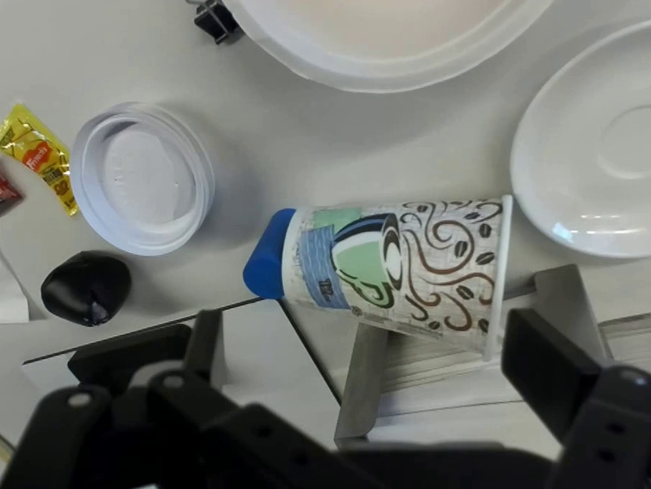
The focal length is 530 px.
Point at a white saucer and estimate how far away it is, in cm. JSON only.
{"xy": [588, 133], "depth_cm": 27.4}
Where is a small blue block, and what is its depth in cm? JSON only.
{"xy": [267, 258], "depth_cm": 29.5}
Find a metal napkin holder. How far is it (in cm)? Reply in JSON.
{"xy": [366, 385], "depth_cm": 31.1}
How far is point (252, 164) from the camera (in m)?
0.336
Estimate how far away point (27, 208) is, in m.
0.407
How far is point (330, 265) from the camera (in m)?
0.274
